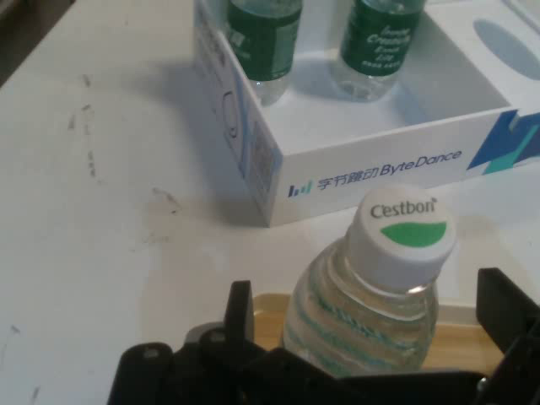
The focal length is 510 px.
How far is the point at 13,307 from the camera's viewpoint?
12.57 inches

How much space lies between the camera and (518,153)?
44.4cm

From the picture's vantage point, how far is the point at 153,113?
44.2 cm

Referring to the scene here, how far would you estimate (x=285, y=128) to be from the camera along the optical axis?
452mm

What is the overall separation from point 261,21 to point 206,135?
0.105 m

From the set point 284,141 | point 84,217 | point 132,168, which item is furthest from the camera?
point 284,141

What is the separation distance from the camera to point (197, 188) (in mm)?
398

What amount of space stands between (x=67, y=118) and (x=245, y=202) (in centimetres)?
16.6

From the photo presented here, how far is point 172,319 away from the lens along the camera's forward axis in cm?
32.9

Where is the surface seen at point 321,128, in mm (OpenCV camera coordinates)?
(46, -66, 459)

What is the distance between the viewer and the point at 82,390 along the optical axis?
296 millimetres

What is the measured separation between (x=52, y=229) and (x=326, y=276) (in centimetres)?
23.8

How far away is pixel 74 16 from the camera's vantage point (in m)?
0.511

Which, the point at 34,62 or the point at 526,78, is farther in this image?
the point at 34,62

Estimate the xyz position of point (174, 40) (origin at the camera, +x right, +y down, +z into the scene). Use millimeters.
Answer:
(-96, -160, 508)

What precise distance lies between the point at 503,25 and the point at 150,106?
0.326 m

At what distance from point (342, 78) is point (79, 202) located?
263 mm

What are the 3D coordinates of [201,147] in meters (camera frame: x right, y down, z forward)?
(-0.058, -0.046, 0.426)

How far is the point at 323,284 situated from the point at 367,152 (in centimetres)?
18.0

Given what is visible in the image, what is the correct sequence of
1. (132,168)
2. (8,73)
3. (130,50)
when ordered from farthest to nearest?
(8,73) → (130,50) → (132,168)

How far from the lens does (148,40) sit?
1.652 feet

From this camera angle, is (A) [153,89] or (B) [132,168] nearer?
(B) [132,168]

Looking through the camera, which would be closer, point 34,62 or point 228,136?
point 228,136
